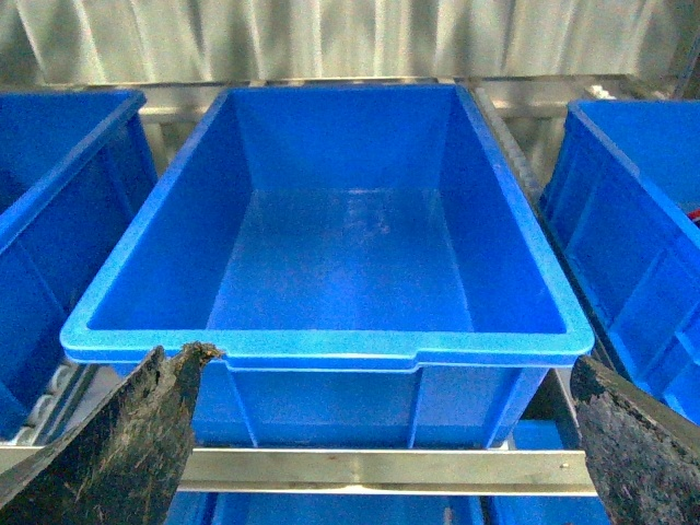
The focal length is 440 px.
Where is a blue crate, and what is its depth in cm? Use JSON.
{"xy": [343, 235], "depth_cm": 67.7}
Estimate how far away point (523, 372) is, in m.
0.307
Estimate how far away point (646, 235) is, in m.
0.430
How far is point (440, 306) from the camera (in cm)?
55.3
